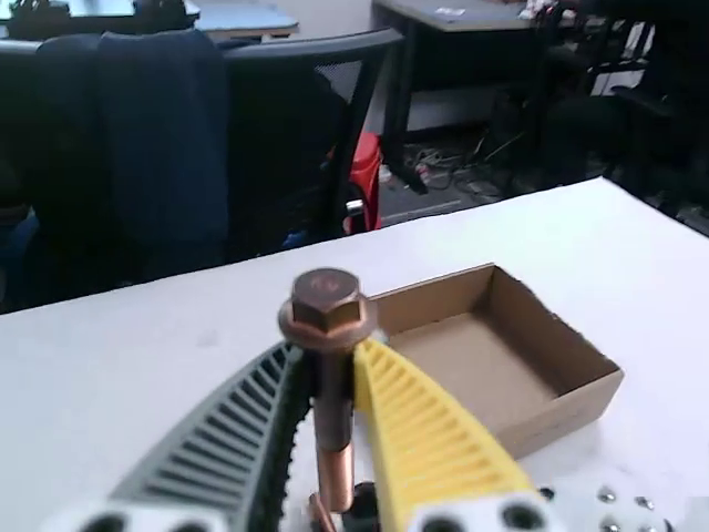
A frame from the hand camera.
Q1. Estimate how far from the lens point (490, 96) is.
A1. Looks like 252.8 cm.

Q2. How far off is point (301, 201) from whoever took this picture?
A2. It's 69.7 cm away.

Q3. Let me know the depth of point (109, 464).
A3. Roughly 35.3 cm from the viewpoint.

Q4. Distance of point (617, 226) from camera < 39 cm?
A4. Nope

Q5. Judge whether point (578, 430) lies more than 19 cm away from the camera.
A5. Yep

